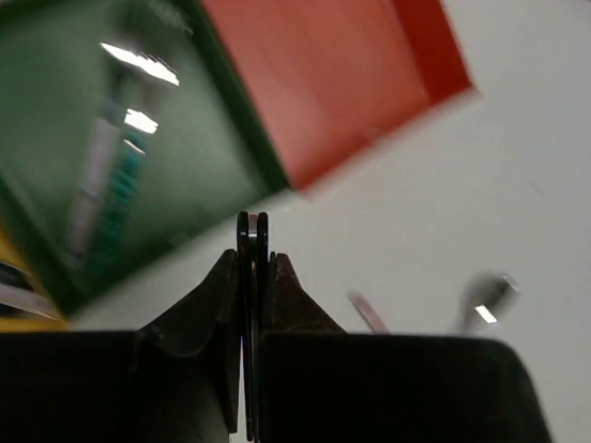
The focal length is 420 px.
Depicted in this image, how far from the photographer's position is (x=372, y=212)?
41.7cm

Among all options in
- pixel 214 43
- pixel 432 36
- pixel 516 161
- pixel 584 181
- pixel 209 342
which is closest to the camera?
pixel 209 342

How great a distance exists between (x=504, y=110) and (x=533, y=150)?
0.063 metres

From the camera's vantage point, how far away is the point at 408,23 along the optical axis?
38.0 centimetres

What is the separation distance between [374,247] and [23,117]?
0.322 meters

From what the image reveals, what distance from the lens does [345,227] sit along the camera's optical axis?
0.408m

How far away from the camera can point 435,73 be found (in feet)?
1.280

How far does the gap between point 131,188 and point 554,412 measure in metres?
0.588

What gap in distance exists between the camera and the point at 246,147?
353mm

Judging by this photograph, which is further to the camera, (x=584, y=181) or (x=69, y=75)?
(x=584, y=181)

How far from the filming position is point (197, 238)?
35.5cm

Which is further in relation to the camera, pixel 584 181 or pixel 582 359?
pixel 582 359

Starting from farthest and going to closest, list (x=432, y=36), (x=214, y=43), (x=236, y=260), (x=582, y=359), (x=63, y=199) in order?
(x=582, y=359) → (x=432, y=36) → (x=63, y=199) → (x=214, y=43) → (x=236, y=260)

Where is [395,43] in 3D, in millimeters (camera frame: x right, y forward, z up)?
(94, 396, 168)

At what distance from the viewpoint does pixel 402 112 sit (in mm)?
410

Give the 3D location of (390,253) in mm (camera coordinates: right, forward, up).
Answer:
(95, 431, -32)

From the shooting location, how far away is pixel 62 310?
30.4 centimetres

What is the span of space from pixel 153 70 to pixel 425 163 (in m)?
0.274

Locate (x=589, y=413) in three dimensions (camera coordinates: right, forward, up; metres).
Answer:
(0.396, 0.588, -0.259)

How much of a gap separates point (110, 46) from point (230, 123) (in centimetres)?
10.7

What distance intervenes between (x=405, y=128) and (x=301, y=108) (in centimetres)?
11.1

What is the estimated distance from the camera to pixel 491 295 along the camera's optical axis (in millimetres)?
490

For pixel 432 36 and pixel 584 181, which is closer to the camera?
pixel 432 36
